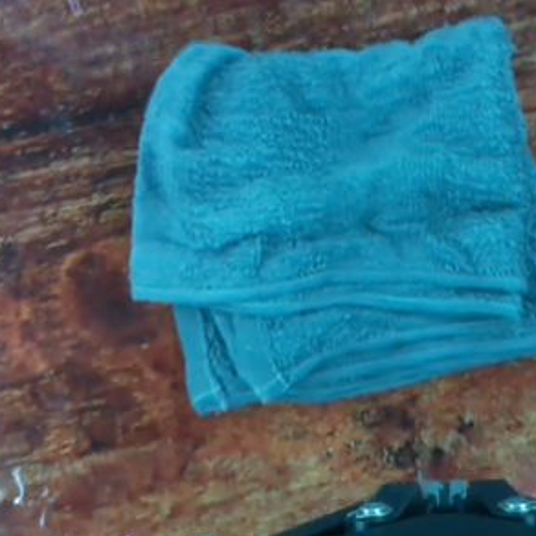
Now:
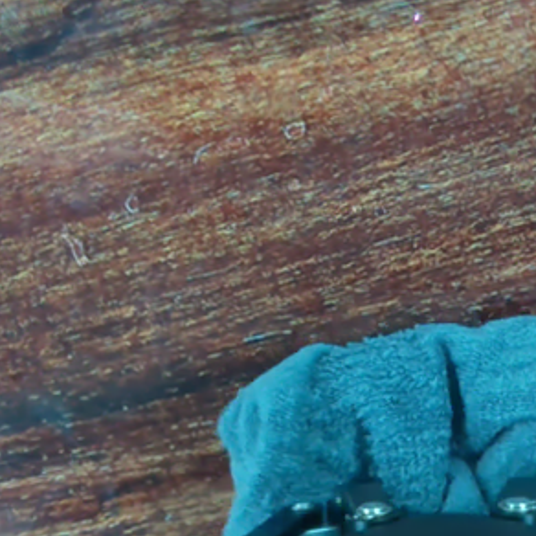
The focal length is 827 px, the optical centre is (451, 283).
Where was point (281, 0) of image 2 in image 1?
out of view
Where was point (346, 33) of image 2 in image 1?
out of view
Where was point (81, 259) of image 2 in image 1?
[76, 13]
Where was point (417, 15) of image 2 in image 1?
out of view
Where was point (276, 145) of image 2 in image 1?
out of view
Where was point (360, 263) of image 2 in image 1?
[277, 14]
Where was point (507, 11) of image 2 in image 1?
out of view
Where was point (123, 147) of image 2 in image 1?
out of view
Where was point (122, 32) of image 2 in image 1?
out of view
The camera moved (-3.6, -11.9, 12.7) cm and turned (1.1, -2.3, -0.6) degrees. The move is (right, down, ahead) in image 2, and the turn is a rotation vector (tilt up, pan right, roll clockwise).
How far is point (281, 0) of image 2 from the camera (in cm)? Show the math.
In image 1: out of view, so can't triangulate
Depth by eye: about 29.9 cm
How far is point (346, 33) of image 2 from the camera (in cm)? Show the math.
In image 1: out of view, so can't triangulate
Depth by eye: about 29.7 cm
